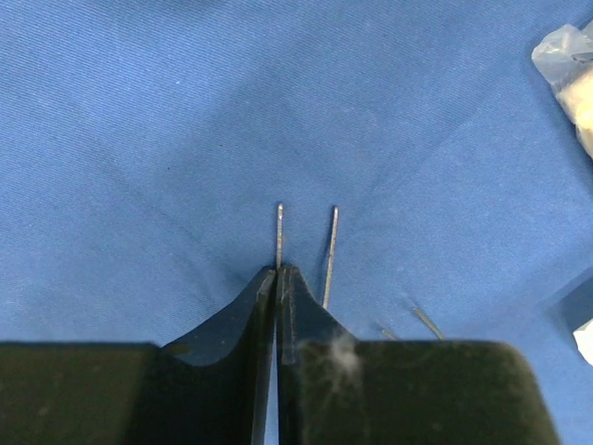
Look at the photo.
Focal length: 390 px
Operator: Along the viewing direction, how far away is the spot at pixel [228, 105]?
Robot: 12.4 centimetres
Operator: Along the viewing direction, how far away is the spot at pixel [199, 73]?
Robot: 12.0 centimetres
Operator: Along the viewing direction, how far away is the spot at pixel [256, 48]?
Robot: 11.9 centimetres
Operator: Along the viewing direction, how far away is the spot at pixel [328, 232]?
Robot: 14.3 centimetres
